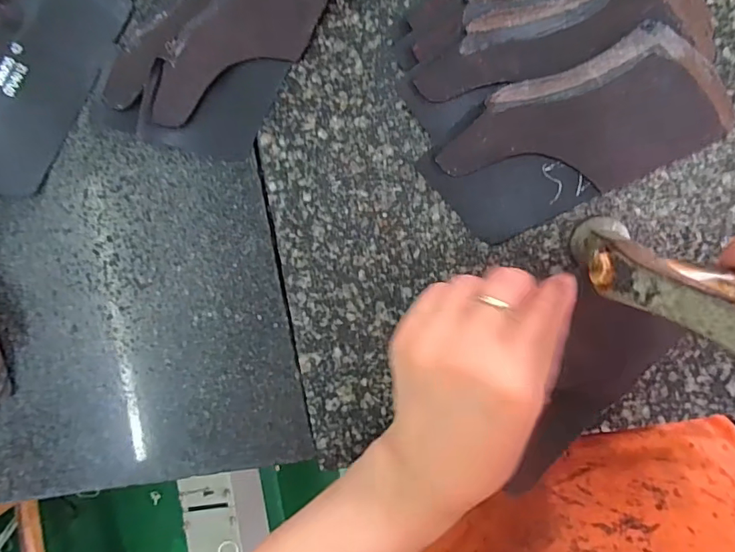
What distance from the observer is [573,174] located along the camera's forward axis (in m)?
0.26

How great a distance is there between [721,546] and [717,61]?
299mm

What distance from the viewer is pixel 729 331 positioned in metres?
0.14

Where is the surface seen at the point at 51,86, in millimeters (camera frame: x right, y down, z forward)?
(-211, -129, 324)

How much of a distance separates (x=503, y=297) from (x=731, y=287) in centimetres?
9.0

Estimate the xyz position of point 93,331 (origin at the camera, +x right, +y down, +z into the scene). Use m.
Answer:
(-0.184, 0.035, 0.343)

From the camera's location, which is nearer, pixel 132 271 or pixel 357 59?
pixel 357 59

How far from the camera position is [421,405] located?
0.23 meters

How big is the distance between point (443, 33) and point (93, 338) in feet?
0.99

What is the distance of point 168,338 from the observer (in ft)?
1.09

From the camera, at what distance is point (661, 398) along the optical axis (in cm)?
25.8

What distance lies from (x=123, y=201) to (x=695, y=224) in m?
0.35

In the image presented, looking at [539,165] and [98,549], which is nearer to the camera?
[539,165]

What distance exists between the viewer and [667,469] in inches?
13.29

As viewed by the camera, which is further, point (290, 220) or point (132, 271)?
point (132, 271)

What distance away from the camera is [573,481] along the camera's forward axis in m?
0.35

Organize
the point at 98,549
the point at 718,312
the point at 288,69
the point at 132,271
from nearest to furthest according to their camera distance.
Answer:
the point at 718,312 → the point at 288,69 → the point at 132,271 → the point at 98,549

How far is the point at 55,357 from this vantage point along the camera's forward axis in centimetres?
35.3

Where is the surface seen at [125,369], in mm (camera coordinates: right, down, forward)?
(-159, 60, 339)

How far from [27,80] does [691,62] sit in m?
0.41

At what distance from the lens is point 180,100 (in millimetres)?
296

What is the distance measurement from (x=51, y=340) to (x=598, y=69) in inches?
15.42

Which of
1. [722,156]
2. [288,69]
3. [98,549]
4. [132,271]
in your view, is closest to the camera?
[722,156]
